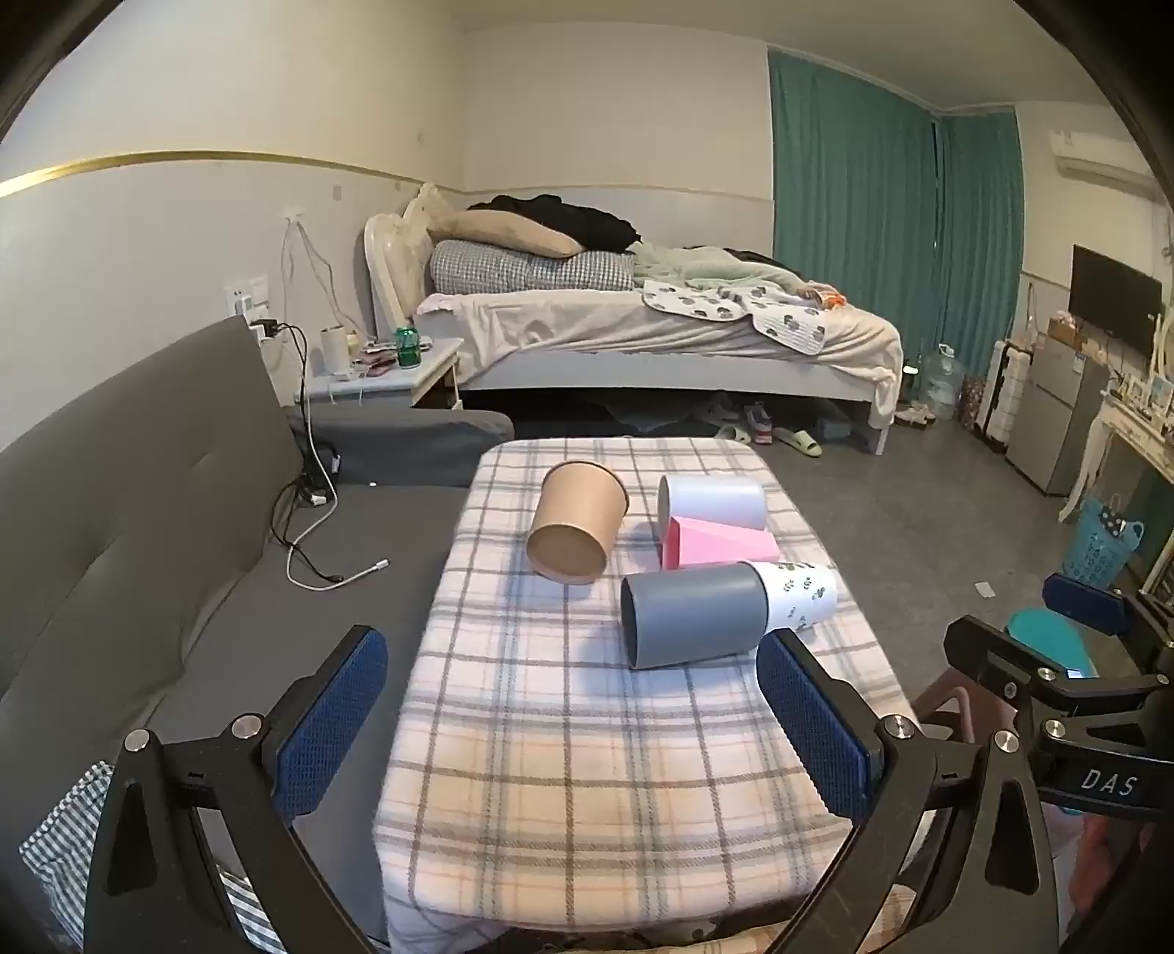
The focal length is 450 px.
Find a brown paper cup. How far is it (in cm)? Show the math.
Pixel: (580, 511)
Opposite edges: (556, 580), (595, 463)
Size in pixels = sqrt((595 - 556)^2 + (580 - 463)^2) = 123 px
Actual size: about 11.5 cm
Depth = focal length * actual size / size in pixels = 450 * 11.5 / 123 = 42.1 cm
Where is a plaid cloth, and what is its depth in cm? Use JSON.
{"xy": [462, 266], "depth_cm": 160.2}
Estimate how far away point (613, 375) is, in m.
1.596
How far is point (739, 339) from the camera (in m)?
1.495
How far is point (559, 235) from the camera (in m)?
1.566
